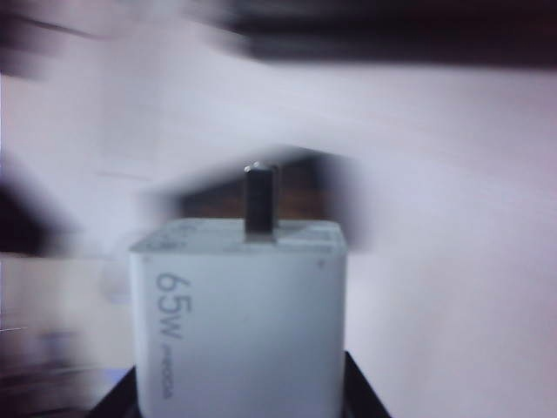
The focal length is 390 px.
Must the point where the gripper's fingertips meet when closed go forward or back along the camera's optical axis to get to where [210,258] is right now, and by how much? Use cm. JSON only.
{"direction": "back", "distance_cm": 1.9}

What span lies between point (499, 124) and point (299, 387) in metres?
0.206

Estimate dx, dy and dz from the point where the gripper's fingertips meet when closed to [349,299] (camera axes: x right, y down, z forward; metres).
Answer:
(0.060, 0.033, 0.209)

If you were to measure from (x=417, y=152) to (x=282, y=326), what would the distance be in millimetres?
211

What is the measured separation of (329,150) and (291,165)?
0.041 m

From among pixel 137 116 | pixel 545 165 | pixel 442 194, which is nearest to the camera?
pixel 545 165

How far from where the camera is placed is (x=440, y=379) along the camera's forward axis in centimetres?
25.8

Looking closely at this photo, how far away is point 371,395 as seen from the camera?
8.1 centimetres

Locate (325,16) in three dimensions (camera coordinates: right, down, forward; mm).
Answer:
(26, -118, 247)

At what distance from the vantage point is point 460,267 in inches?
9.65

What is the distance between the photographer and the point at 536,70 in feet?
0.681

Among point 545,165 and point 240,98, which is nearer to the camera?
point 545,165

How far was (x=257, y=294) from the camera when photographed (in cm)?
7.8

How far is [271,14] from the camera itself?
10.80 inches

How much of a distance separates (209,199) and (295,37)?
0.670 feet

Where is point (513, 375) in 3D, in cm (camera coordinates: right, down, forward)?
(13.2, 9.6, 22.7)

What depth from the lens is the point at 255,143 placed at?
369 mm

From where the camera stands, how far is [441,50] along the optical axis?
8.98 inches

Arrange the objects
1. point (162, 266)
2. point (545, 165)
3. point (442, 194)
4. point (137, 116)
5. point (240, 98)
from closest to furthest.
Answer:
point (162, 266) → point (545, 165) → point (442, 194) → point (240, 98) → point (137, 116)

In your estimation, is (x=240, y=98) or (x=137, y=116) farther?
(x=137, y=116)

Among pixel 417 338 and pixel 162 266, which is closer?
pixel 162 266

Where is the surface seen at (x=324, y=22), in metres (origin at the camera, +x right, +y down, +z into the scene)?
(0.026, -0.116, 0.250)

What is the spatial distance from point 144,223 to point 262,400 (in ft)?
1.586

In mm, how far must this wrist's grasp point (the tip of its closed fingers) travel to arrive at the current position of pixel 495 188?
194

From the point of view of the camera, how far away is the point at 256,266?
7.8 centimetres

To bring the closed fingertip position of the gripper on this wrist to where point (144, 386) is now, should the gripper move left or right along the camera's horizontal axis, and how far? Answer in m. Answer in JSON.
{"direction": "left", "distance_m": 0.019}

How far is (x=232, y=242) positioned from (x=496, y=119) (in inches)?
7.98
